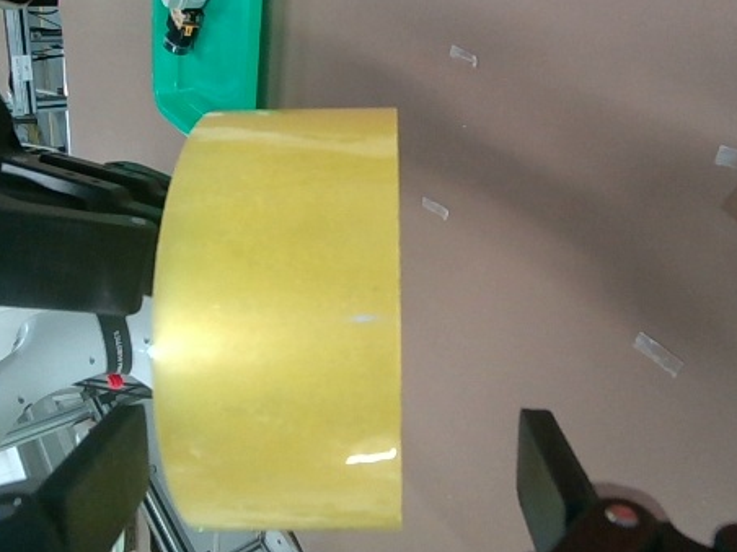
Prompt: Give the along-axis distance from the fingertip plane to the tape @ (646, 346). Answer in a sentence.
Response: Looking down the gripper's axis, the fingertips are behind the tape @ (646, 346) by 22.4 cm.

Prompt: Left or right of the gripper: the tape @ (646, 346)? Answer in a sentence.
Response: The tape @ (646, 346) is positioned to the gripper's right.

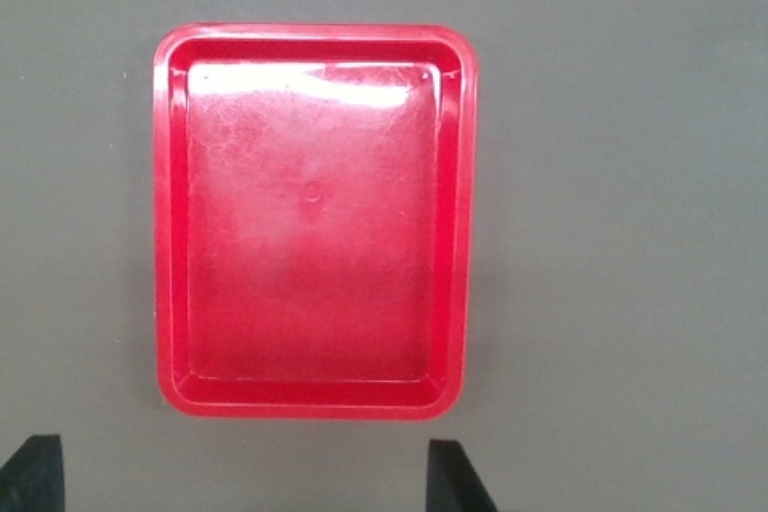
Prompt: Give the along-axis distance from the fingertip plane to the tray @ (315, 145). Answer in a sentence.
Response: Looking down the gripper's axis, the fingertips are behind the tray @ (315, 145) by 38.7 cm.

Prompt: Left or right of the gripper: the tray @ (315, 145)? Answer in a sentence.
Response: The tray @ (315, 145) is positioned to the gripper's right.

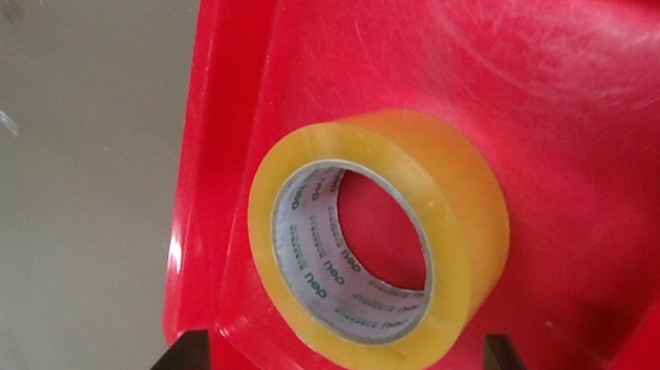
Prompt: Give the along-axis distance from the fingertip plane to the tape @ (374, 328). Answer in a sentence.
Response: Looking down the gripper's axis, the fingertips are behind the tape by 4.2 cm.

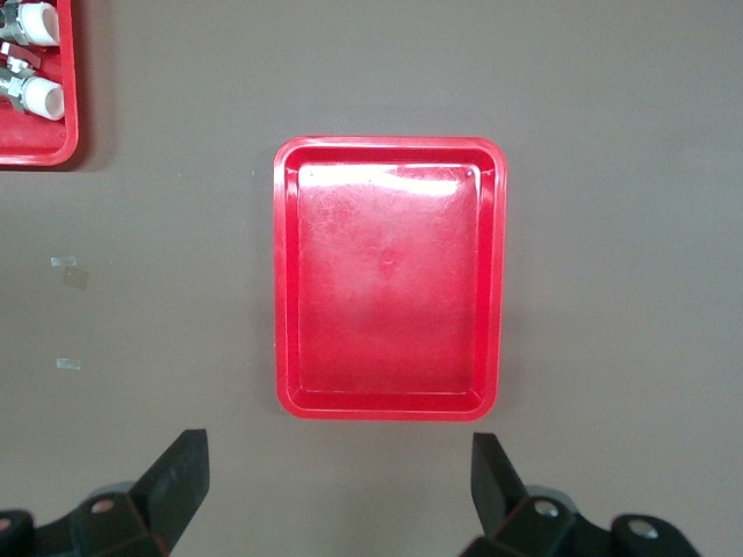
Prompt: Give the along-axis distance from the fingertip plane to the tray @ (390, 223). Answer in a sentence.
Response: Looking down the gripper's axis, the fingertips are behind the tray @ (390, 223) by 38.9 cm.

